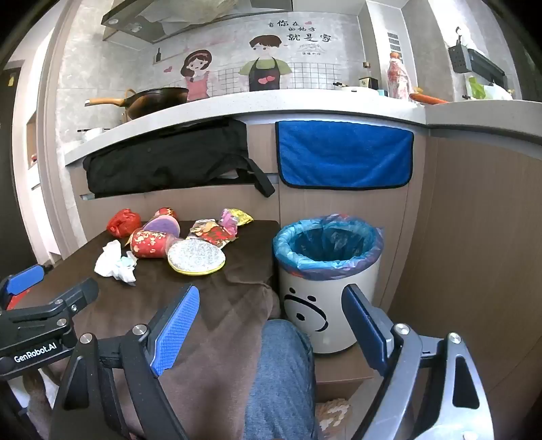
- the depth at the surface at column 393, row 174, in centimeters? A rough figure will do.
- 46 cm
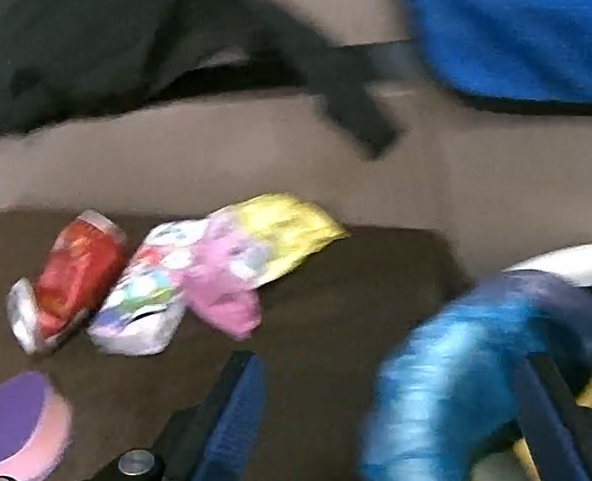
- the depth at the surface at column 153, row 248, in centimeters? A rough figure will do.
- 36 cm
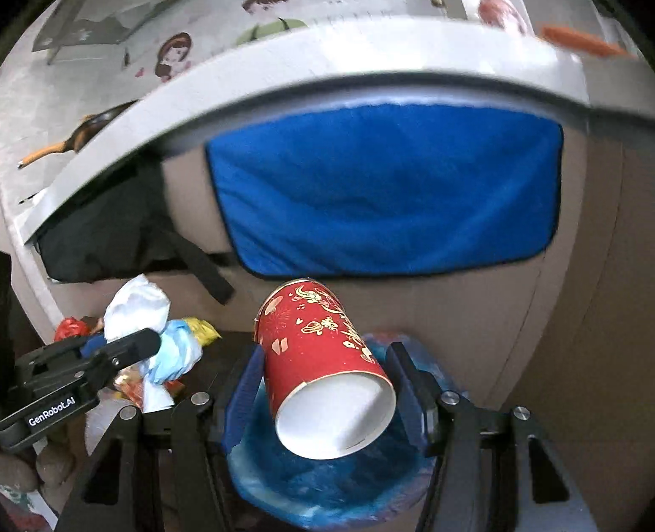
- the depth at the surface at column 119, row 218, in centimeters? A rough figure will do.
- 29 cm
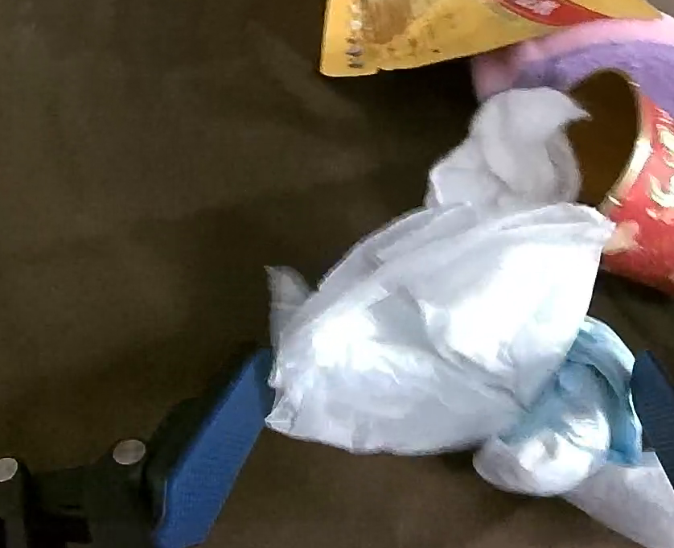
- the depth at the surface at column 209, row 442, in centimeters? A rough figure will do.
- 9 cm
